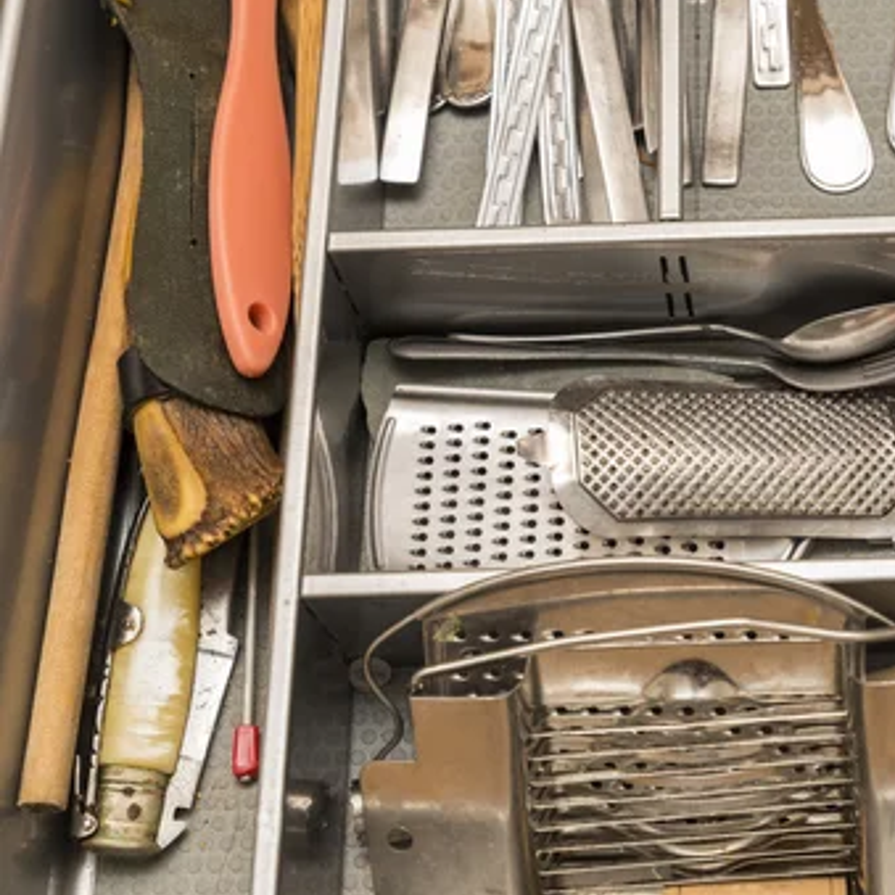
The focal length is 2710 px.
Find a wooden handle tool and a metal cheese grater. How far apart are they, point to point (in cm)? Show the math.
Wooden handle tool: at (88, 502), depth ≈ 72.2 cm
Metal cheese grater: at (492, 492), depth ≈ 73.2 cm
Offset in the image plane ≈ 10.7 cm
Depth offset = 73.2 − 72.2 = 1.0 cm
Distance = √(offset in the image plane² + depth offset²) = √(10.7² + 1.0²) = 10.7 cm
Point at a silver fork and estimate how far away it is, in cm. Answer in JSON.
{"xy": [714, 360], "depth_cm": 75.1}
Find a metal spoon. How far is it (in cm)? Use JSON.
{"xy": [793, 347], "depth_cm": 74.4}
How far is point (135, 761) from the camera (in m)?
0.708
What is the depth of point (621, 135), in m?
0.770
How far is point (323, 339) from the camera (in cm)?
72.0
